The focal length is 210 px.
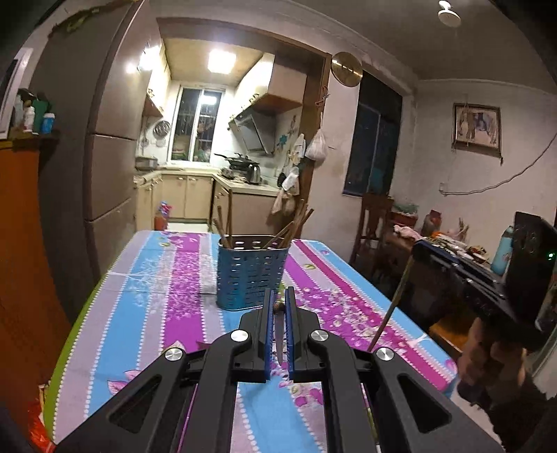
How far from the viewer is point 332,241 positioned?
2008mm

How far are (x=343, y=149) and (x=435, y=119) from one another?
1.324m

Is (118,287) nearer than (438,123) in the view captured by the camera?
Yes

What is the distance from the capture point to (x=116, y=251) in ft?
2.873

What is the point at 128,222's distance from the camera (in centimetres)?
106.0

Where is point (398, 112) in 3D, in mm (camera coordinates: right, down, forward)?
(1416, -1469, 1923)

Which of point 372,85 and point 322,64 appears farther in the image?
point 372,85

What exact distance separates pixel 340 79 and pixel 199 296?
76.09 inches

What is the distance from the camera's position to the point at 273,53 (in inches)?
54.13

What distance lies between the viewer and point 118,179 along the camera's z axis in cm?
82.9

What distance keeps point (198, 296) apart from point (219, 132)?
345.6 centimetres

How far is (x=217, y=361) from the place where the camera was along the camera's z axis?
2.41 inches

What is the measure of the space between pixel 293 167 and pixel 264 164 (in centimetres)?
97.4

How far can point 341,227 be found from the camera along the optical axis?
199.4 cm

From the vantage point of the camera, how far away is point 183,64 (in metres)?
1.954

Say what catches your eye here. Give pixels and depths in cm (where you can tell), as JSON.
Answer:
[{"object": "blue perforated utensil holder", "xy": [250, 273], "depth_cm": 41.1}, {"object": "striped floral cloth", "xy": [167, 296], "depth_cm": 41.5}, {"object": "chopstick", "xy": [279, 335]}, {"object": "cluttered side table", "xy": [449, 240]}]

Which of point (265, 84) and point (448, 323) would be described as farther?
point (265, 84)

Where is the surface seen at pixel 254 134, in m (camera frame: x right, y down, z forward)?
(-0.284, -1.250, 2.385)
